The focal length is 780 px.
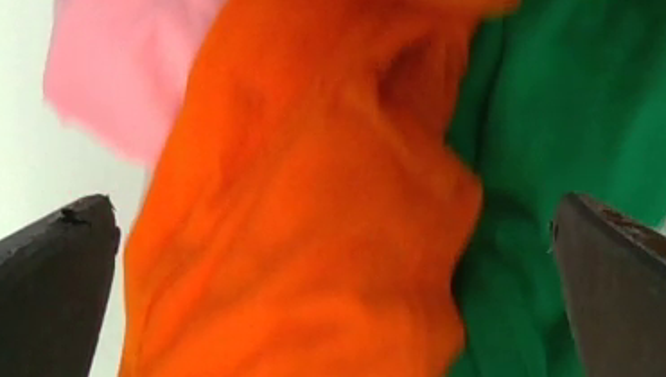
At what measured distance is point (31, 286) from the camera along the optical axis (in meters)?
0.11

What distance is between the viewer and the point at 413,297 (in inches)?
12.22

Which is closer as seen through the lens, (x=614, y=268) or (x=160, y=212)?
(x=614, y=268)

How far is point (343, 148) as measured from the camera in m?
0.30

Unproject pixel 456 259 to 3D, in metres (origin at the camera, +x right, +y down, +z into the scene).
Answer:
(0.051, 0.028, 0.319)

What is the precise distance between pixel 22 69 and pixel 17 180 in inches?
3.07

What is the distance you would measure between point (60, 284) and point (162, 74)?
0.24 meters

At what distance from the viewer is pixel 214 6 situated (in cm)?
34.4

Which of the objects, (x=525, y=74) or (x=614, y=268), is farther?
(x=525, y=74)

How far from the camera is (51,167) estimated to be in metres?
0.53

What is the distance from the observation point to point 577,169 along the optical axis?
305 mm

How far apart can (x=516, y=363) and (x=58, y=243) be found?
0.23m

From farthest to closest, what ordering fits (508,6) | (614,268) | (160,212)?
(160,212)
(508,6)
(614,268)

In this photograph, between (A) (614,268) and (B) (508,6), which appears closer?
(A) (614,268)

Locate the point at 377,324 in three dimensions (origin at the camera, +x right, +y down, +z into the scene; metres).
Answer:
(0.018, 0.052, 0.309)

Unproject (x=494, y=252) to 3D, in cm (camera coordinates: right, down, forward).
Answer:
(6.6, 2.5, 31.8)

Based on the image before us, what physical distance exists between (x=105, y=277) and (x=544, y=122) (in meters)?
0.21

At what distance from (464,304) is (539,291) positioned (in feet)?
0.10

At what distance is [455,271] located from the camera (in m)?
0.32

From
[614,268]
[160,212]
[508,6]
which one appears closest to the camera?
[614,268]

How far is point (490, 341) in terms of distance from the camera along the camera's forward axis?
0.31 metres

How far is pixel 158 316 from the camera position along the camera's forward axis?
0.33 m

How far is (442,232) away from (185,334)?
4.41 inches
